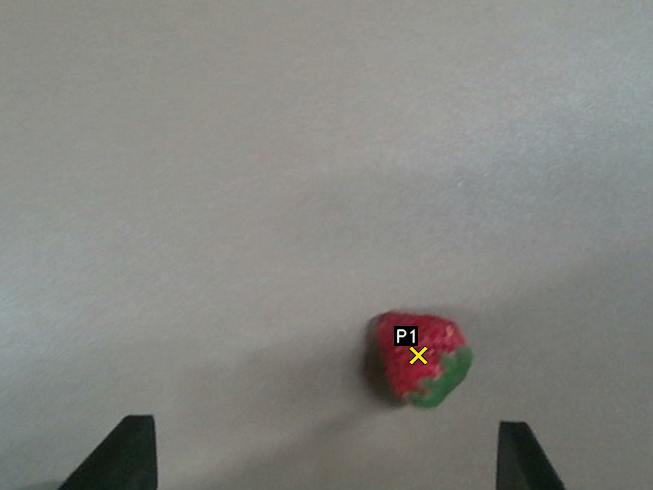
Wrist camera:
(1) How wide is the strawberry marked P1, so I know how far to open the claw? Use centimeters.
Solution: 3.2 centimetres
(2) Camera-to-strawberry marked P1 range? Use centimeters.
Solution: 20.1 centimetres
